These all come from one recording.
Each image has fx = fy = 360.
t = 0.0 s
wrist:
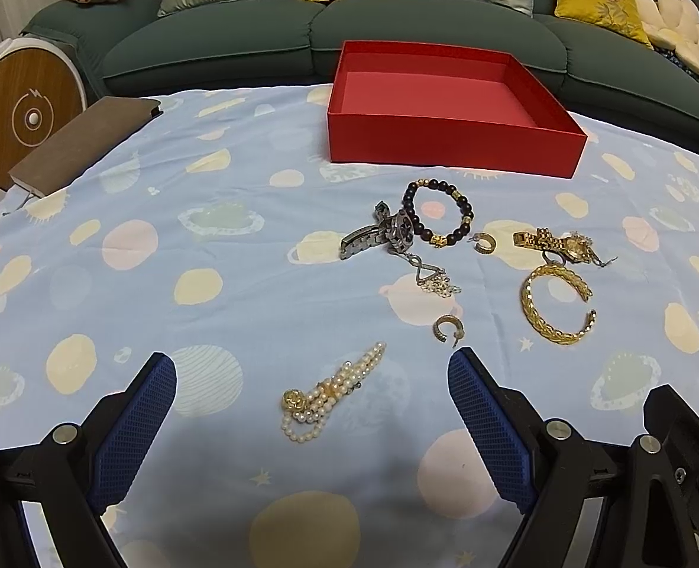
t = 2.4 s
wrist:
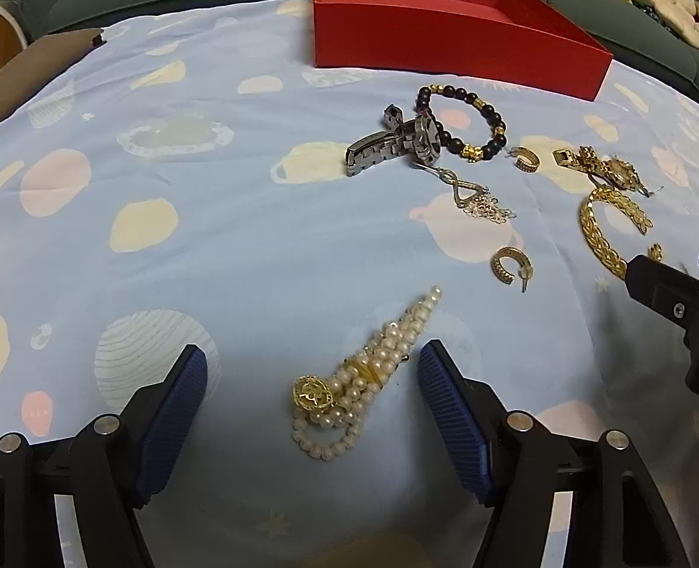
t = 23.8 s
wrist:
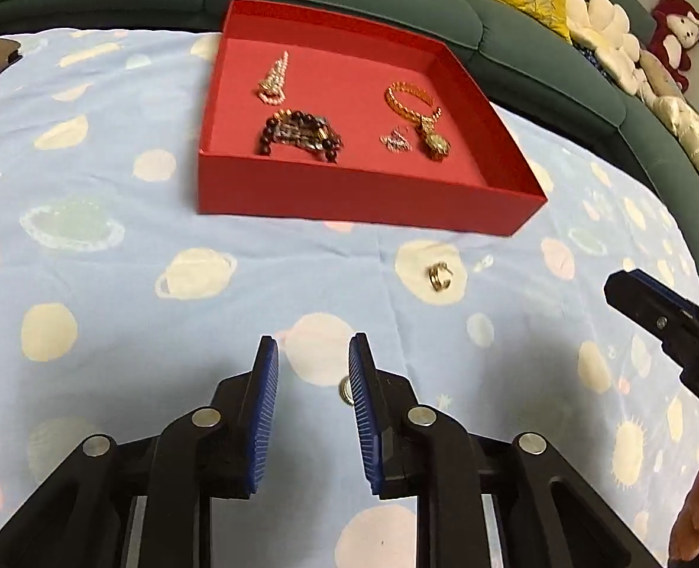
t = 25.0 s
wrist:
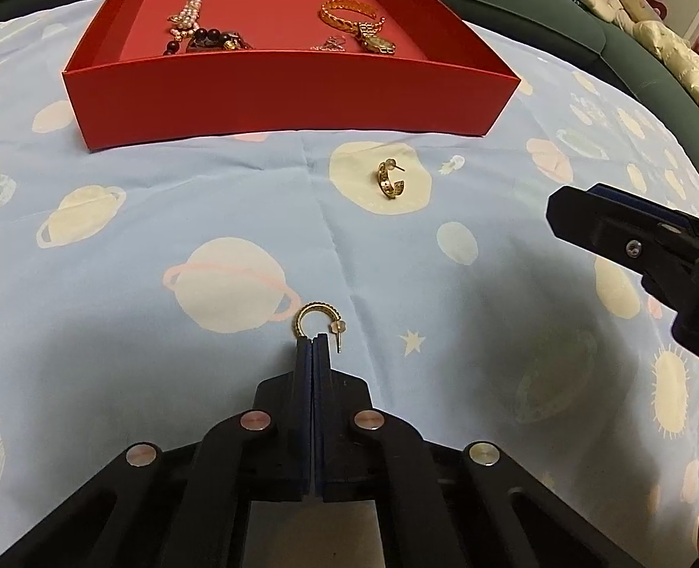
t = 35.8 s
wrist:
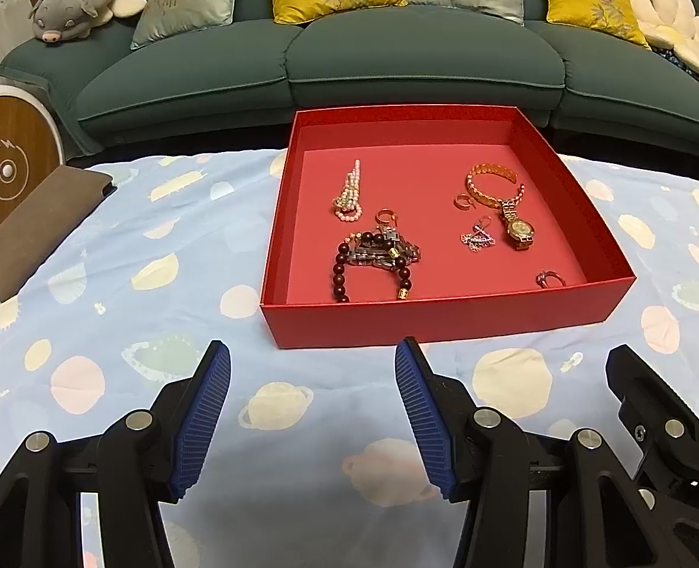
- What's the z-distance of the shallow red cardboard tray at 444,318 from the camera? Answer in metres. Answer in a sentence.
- The shallow red cardboard tray at 444,318 sits about 0.207 metres away.
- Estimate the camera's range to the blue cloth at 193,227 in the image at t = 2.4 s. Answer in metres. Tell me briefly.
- Approximately 0.147 metres.
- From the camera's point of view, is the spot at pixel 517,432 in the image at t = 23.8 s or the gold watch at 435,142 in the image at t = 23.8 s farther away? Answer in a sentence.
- The gold watch at 435,142 in the image at t = 23.8 s is the farther one.
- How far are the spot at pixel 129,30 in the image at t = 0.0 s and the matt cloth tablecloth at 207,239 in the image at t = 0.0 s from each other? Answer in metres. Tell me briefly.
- Estimated: 1.247 metres.
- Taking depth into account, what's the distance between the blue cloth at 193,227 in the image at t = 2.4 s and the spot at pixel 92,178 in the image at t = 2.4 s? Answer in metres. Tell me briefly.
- ~0.082 metres
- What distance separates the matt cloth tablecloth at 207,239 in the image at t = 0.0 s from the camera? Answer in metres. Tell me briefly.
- Depth: 0.262 metres.
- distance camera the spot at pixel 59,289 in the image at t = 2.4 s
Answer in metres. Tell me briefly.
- Approximately 0.125 metres.
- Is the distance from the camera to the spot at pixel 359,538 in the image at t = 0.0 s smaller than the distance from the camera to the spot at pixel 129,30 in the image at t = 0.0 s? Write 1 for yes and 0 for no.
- 1
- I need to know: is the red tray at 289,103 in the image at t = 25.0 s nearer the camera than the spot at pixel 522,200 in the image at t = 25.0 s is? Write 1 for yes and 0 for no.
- 1
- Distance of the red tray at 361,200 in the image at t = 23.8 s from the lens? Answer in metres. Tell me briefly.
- Roughly 0.213 metres.
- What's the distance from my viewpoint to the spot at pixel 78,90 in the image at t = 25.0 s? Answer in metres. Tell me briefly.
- Maybe 0.108 metres.
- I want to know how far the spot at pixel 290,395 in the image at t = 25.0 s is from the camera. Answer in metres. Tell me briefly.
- Around 0.091 metres.
